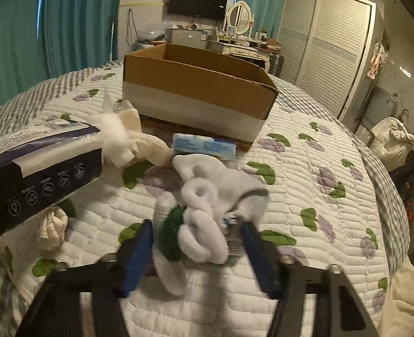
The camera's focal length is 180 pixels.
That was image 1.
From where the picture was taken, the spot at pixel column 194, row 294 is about 4.1 inches away.
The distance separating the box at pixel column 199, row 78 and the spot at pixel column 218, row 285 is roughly 8.5 inches.
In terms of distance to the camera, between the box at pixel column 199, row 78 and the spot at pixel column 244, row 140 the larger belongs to the spot at pixel column 244, row 140.
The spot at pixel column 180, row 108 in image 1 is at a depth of 9.1 inches.
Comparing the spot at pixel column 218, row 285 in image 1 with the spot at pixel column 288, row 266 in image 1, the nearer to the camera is the spot at pixel column 288, row 266 in image 1.
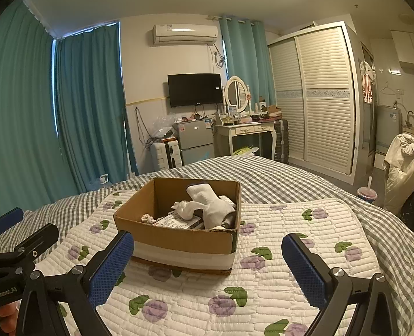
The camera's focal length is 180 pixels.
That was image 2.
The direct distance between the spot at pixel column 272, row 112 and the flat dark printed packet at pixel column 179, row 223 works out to 92.6 inches.
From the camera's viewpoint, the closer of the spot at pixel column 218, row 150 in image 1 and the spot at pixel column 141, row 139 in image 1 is the spot at pixel column 141, row 139 in image 1.
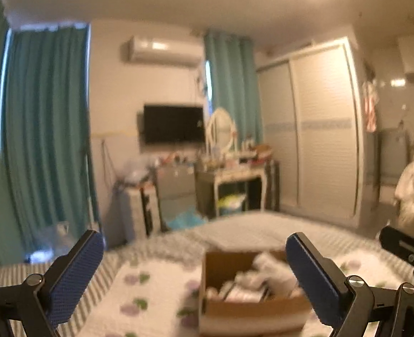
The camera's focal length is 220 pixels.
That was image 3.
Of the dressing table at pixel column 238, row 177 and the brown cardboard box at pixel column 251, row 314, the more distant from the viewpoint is the dressing table.
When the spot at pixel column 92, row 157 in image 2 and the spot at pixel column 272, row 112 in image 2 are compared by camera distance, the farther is the spot at pixel column 272, row 112 in image 2.
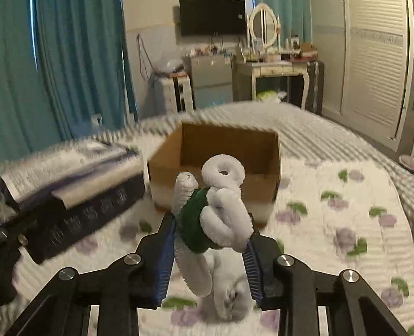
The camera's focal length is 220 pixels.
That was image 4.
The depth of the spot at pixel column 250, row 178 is 12.7 inches.
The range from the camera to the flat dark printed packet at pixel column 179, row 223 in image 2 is 13.4 inches.
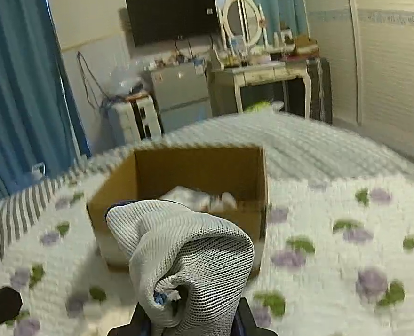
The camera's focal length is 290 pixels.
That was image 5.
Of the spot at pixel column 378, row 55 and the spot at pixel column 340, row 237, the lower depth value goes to the spot at pixel column 340, row 237.
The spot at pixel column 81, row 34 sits 74.8 inches from the camera.
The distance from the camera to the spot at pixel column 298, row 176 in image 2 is 21.8 inches.
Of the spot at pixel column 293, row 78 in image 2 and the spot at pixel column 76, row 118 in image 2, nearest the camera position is the spot at pixel column 76, row 118 in image 2.
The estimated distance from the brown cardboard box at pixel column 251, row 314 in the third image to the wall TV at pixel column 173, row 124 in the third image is 86.2 inches.
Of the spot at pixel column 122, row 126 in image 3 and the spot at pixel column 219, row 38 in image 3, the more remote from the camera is the spot at pixel column 219, row 38 in image 3.
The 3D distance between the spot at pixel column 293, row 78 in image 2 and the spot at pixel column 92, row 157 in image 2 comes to 116.8 inches.
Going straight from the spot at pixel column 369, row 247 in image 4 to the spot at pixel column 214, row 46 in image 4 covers 90.1 inches.
